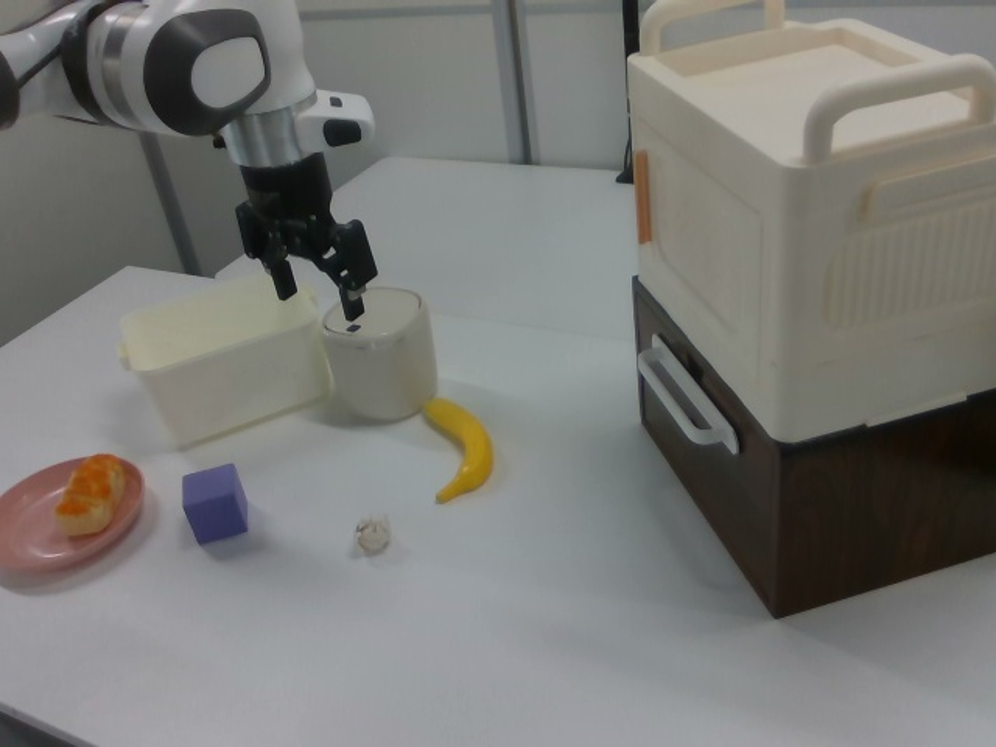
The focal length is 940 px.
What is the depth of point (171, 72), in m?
0.681
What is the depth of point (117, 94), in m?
0.702
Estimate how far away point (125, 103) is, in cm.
70.4
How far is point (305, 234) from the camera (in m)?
0.877
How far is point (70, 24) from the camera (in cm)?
71.9
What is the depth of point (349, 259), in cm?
86.0
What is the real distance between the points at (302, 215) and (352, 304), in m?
0.101
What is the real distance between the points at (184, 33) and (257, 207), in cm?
19.5
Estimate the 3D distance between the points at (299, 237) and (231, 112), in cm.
16.4
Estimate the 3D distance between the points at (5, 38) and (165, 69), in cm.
13.2
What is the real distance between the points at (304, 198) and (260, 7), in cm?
16.7
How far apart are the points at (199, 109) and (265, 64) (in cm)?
7.1
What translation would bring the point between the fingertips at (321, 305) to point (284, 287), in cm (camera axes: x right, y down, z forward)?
-4.0, -2.0, 1.1
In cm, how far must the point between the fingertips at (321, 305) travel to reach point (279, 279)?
5.1
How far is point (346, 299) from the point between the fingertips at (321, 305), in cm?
5.6
